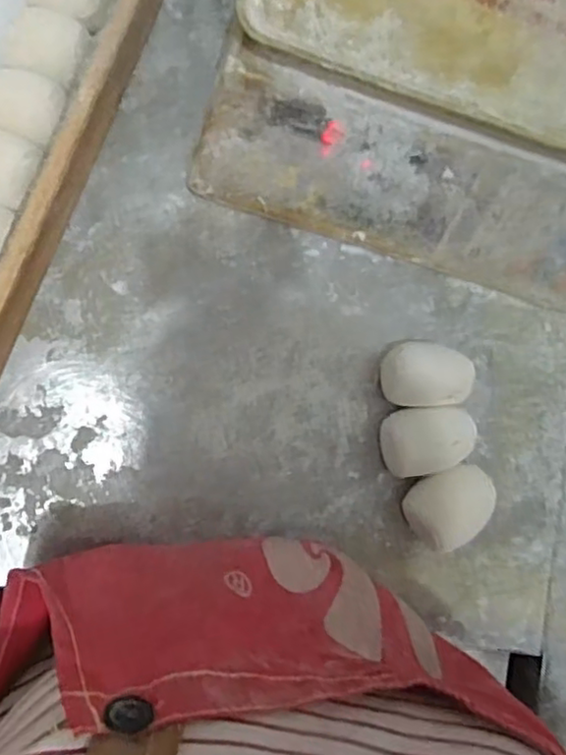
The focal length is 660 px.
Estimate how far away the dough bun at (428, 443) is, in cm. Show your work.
Opposite edges: (378, 438), (477, 438)
Actual size ≈ 7.4 cm
Size in pixels = 477 - 378 = 99 px
Depth = focal length * actual size / size in pixels = 660 * 7.4 / 99 = 49.3 cm
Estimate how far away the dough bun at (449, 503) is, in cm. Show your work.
Opposite edges: (408, 526), (493, 484)
Actual size ≈ 7.1 cm
Size in pixels = sqrt((493 - 408)^2 + (526 - 484)^2) = 95 px
Depth = focal length * actual size / size in pixels = 660 * 7.1 / 95 = 49.3 cm
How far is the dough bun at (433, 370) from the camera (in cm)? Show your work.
Opposite edges: (378, 373), (476, 373)
Actual size ≈ 7.4 cm
Size in pixels = 476 - 378 = 98 px
Depth = focal length * actual size / size in pixels = 660 * 7.4 / 98 = 49.8 cm
